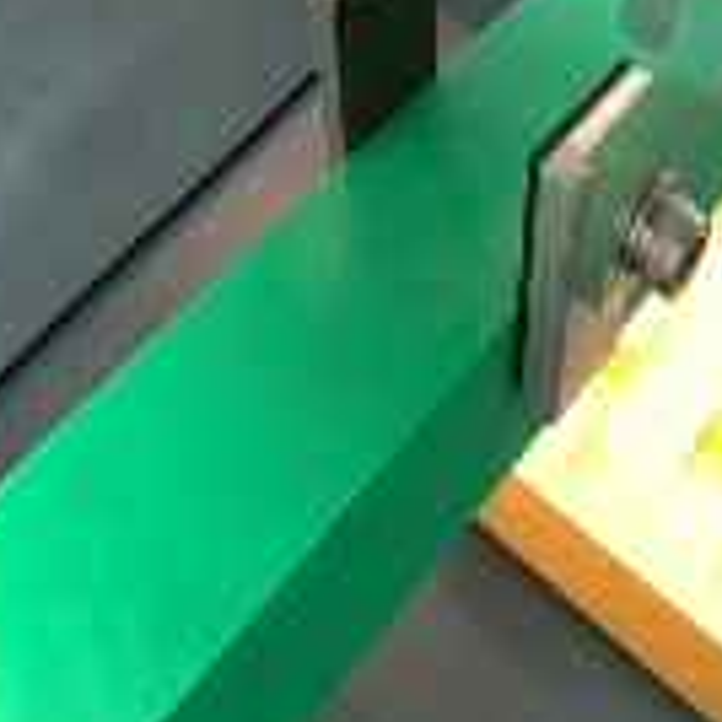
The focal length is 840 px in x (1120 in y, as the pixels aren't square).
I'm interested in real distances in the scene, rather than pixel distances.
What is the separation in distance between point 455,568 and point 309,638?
0.956ft

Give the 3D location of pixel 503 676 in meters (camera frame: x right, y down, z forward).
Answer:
(0.067, 0.111, 0.382)

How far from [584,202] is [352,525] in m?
0.048

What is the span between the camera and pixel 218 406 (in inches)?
5.13

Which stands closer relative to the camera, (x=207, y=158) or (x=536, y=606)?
(x=536, y=606)

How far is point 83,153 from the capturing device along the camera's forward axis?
524 mm

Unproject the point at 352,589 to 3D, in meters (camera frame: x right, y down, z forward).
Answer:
(-0.001, 0.027, 0.132)

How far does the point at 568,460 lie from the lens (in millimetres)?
376

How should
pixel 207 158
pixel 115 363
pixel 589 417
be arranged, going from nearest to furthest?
pixel 589 417
pixel 115 363
pixel 207 158

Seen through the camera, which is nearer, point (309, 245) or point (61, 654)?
point (61, 654)

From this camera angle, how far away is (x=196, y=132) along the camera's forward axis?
55.9 centimetres

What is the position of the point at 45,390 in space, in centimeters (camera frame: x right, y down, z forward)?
(-17.8, 1.4, 49.0)

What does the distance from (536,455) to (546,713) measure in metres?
0.089

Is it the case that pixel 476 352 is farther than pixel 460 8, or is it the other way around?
pixel 460 8

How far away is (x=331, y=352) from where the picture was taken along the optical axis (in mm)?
134

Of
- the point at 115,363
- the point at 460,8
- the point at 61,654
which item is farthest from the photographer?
the point at 460,8

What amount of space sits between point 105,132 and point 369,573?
1.459 feet

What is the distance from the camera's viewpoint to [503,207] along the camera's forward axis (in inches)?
5.75

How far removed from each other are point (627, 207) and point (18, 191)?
454 mm

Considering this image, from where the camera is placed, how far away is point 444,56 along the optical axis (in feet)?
1.998

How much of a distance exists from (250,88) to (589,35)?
1.434ft

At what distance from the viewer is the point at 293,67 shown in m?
0.597

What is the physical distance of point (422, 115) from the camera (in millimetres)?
159
